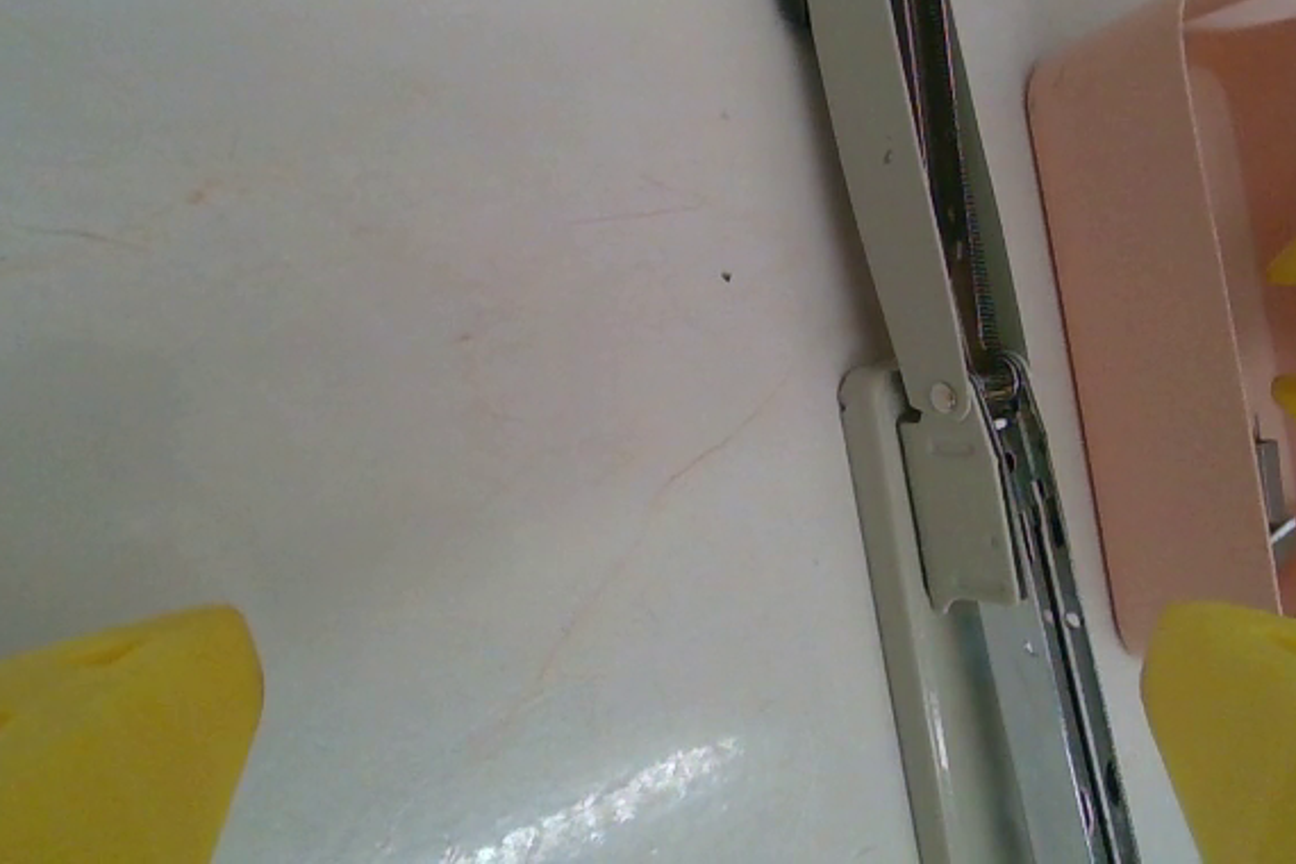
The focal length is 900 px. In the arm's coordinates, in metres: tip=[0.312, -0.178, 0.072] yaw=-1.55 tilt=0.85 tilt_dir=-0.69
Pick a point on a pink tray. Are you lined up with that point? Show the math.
Pink tray: at (1140, 296)
Where the gripper would land if it went straight down: (486, 591)
Error right in the picture ≈ 0.151 m
Error up in the picture ≈ 0.056 m
Picture right, in the arm's axes = (cos(yaw), sin(yaw)) = (cos(-1.55), sin(-1.55)) = (0.021, -1.000)
Picture up, in the arm's axes = (-sin(yaw), cos(yaw)) = (1.000, 0.021)
Move = error right * picture right + error up * picture up = 0.151 * (0.021, -1.000) + 0.056 * (1.000, 0.021) = (0.059, -0.150) m
Target = tip + move = (0.312, -0.178) + (0.059, -0.150) = (0.371, -0.328) m
Distance to move = sqrt(0.059^2 + (-0.150)^2) = 0.161 m
Lined up (within 0.02 m)? 0.161 >= 0.02, so no
